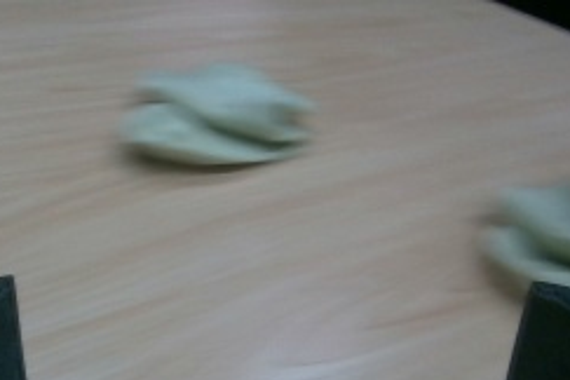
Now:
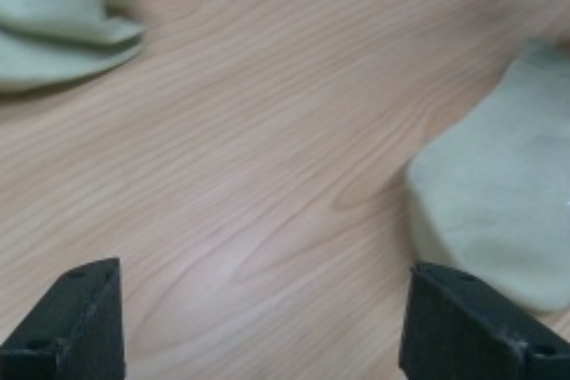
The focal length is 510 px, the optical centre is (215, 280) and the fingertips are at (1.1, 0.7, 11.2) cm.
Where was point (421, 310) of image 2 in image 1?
[545, 336]
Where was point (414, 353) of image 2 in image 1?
out of view
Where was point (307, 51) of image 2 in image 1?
[435, 170]
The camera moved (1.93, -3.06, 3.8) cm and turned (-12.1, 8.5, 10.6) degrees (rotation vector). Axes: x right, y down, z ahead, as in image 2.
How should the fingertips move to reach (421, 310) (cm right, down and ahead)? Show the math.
Same point in image 1: (545, 336)
Lens distortion: small
With the camera's turn undone = (545, 336) rotated by (12.1, -8.5, -10.6) degrees = (444, 177)
Shift in y = 177 − 310 = -133 px
Pixels from centre = 177 − 280 = -103 px
Depth = (focal length × move down − pixels from centre × move ahead) / shift = (510 × (-3.06) − (-103) × 3.8) / (-133) = (-1560.6 − (-391.4)) / (-133) = -1169.2 / (-133) = 8.8 cm
Right of the camera = (x − centre x) × depth / focal length = (421 − 215) × 8.8 / 510 = 3.6 cm
Down from the camera = (y − centre y) × depth / focal length = (310 − 280) × 8.8 / 510 = 0.5 cm
From the fingertips = (right, down, depth) − fingertips = (3.6, 0.5, 8.8) − (1.1, 0.7, 11.2) = (2.5, -0.2, -2.4) cm
Between the fingers? maybe
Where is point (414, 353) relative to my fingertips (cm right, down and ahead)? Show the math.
Same point in image 1: out of view, so can't triangulate
Depth ≈ 9.8 cm
Right of the camera = (x − centre x) × depth / focal length = (414 − 215) × 9.8 / 510 = 3.8 cm
Down from the camera = (y − centre y) × depth / focal length = (353 − 280) × 9.8 / 510 = 1.4 cm
From the fingertips = (right, down, depth) − fingertips = (3.8, 1.4, 9.8) − (1.1, 0.7, 11.2) = (2.7, 0.7, -1.4) cm
Between the fingers? maybe
